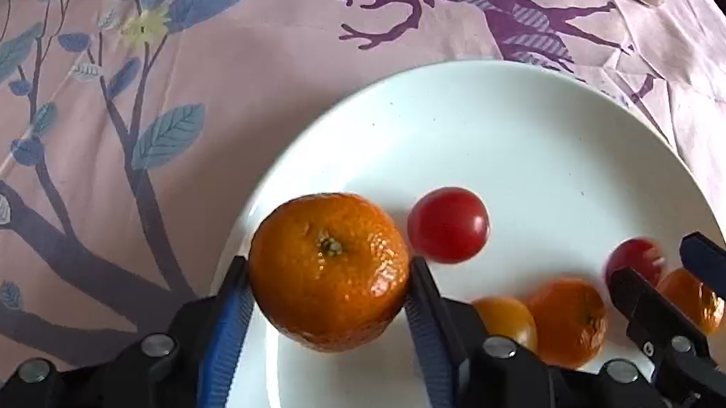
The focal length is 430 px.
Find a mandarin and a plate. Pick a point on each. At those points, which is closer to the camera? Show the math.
Mandarin: at (331, 272), depth ≈ 9.9 cm
Plate: at (535, 134), depth ≈ 19.4 cm
Depths: 9.9 < 19.4
Closer: mandarin
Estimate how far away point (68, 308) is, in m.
0.154
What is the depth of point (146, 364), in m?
0.068
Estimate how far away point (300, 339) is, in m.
0.102
